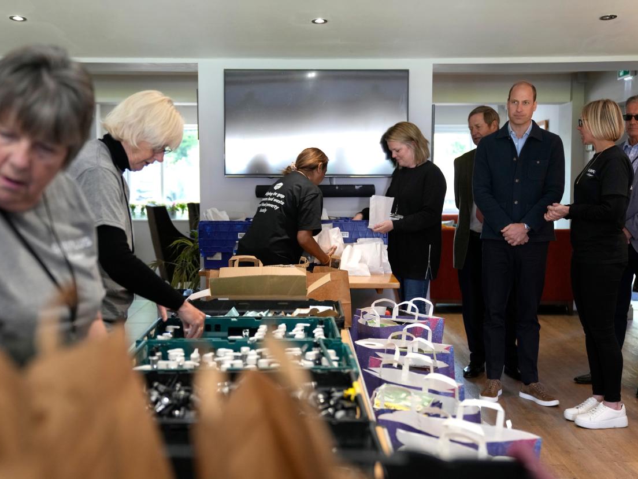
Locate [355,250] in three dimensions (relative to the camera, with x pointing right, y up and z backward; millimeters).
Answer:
(212, -63, -3760)

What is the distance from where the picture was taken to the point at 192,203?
735 centimetres

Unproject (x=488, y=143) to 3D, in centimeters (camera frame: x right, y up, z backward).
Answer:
(95, 54, -361)

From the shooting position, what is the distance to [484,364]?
442cm

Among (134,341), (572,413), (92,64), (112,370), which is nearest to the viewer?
(112,370)

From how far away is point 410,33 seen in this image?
15.2 feet

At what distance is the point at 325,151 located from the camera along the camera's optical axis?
215 inches

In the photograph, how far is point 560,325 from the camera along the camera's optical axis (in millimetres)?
5812

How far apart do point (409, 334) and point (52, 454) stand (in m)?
2.02

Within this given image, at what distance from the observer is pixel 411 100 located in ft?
18.1

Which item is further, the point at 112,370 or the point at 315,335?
the point at 315,335

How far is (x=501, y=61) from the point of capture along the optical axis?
543cm

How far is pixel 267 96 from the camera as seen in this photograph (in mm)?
5376

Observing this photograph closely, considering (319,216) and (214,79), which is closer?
(319,216)

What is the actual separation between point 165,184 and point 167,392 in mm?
9913

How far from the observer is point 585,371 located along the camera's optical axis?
4.34 metres

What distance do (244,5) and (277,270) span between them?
2067 millimetres

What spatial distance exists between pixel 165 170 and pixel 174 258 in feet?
14.5

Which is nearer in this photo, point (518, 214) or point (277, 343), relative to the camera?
point (277, 343)

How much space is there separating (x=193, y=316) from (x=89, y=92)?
1.03 m

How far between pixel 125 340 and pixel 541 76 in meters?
9.09

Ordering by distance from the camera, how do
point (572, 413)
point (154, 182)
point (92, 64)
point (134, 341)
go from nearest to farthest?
point (134, 341), point (572, 413), point (92, 64), point (154, 182)

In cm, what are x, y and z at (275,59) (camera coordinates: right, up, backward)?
(-37, 153, -540)
